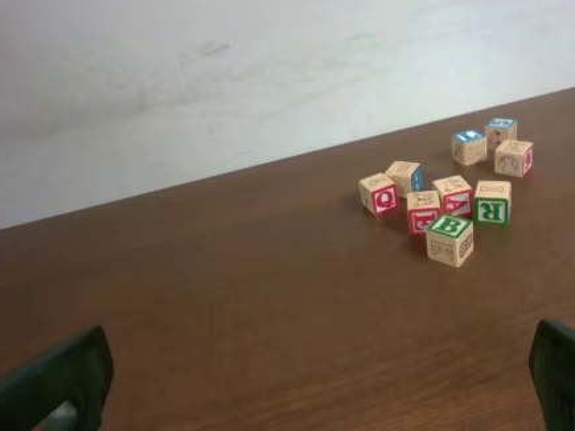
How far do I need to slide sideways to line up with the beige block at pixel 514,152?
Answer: Right 0.203 meters
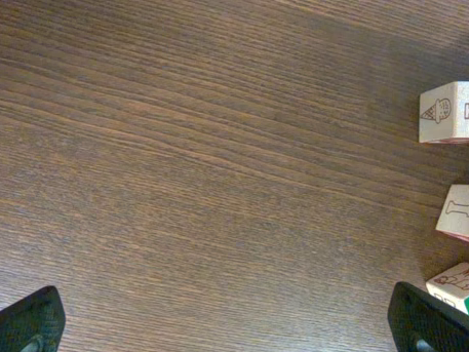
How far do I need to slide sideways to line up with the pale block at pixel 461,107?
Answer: Right 0.125 meters
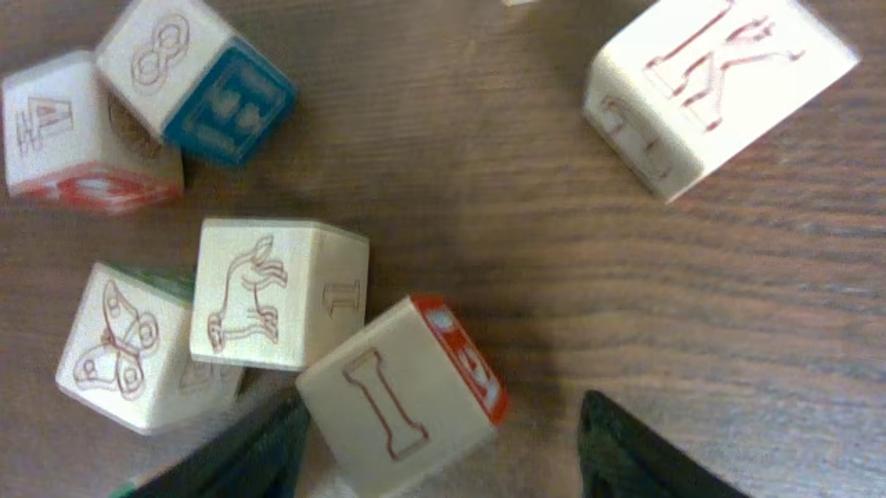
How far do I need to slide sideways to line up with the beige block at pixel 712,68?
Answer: Right 0.049 meters
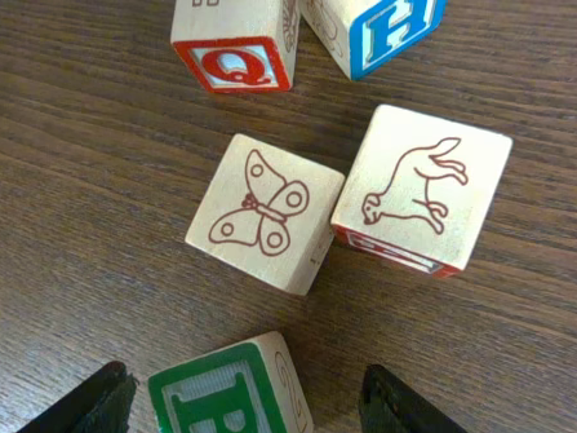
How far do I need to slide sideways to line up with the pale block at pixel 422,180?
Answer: Right 0.039 meters
